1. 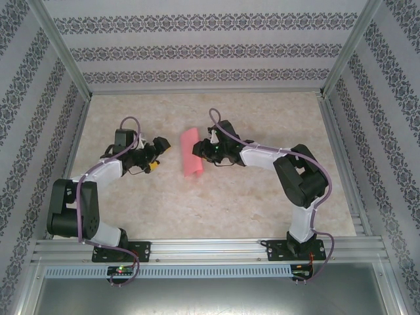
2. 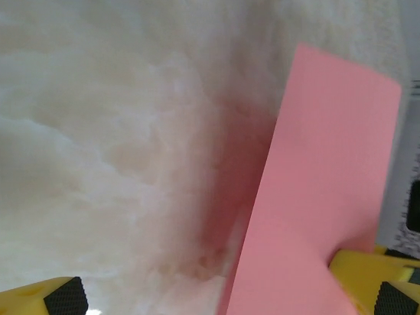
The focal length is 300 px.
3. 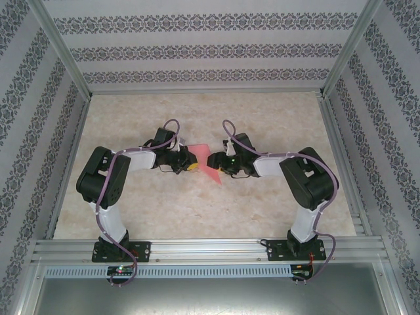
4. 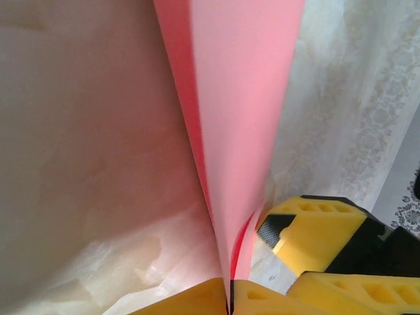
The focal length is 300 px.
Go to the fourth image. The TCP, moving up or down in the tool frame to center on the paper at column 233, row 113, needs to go 0.05 m up.
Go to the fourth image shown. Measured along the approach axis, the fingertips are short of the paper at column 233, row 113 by 0.04 m.
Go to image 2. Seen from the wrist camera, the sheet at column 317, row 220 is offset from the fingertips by 0.05 m to the right.
